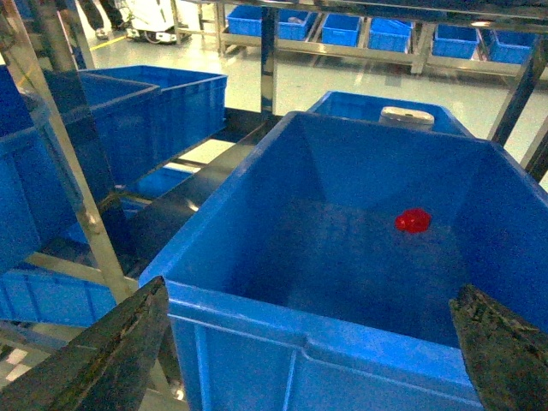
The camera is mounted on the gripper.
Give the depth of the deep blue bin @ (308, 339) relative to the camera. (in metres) 0.194
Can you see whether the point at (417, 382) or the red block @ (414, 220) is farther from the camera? red block @ (414, 220)
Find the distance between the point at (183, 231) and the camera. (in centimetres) 27.8
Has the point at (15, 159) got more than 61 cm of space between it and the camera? No.
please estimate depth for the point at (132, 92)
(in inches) 27.2
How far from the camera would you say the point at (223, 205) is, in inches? 12.5
